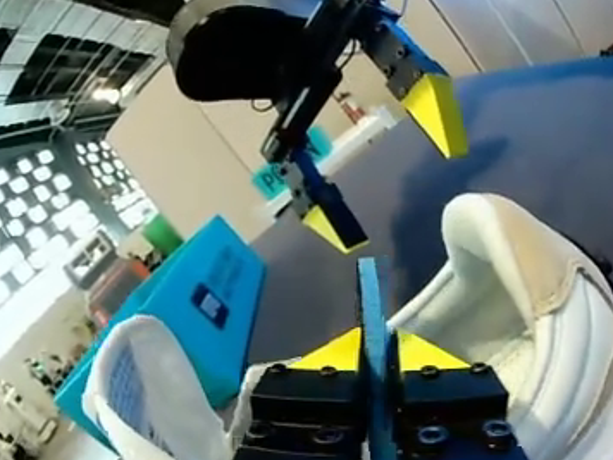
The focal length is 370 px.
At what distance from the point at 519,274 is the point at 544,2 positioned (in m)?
2.553

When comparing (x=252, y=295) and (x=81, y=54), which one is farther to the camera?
(x=81, y=54)

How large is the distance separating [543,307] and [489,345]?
0.223 feet

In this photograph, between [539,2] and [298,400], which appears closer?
[298,400]

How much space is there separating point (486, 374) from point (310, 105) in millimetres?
195

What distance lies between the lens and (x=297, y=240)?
708mm

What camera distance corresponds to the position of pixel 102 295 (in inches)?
122.11

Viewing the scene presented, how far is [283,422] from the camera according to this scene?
3.14 inches

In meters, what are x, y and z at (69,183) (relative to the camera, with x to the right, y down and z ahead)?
(-5.327, -0.829, 6.800)

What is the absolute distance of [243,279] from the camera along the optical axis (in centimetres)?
59.7

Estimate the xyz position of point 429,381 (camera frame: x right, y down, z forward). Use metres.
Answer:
(0.028, 0.038, 0.081)

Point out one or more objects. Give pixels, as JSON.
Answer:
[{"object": "thin blue insole", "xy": [372, 295]}]

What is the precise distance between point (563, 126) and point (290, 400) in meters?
0.388

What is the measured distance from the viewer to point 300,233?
729 millimetres

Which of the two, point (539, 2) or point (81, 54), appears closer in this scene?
point (539, 2)

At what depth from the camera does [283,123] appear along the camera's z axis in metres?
0.238

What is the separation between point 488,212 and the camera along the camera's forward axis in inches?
3.62

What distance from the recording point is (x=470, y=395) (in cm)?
7.2
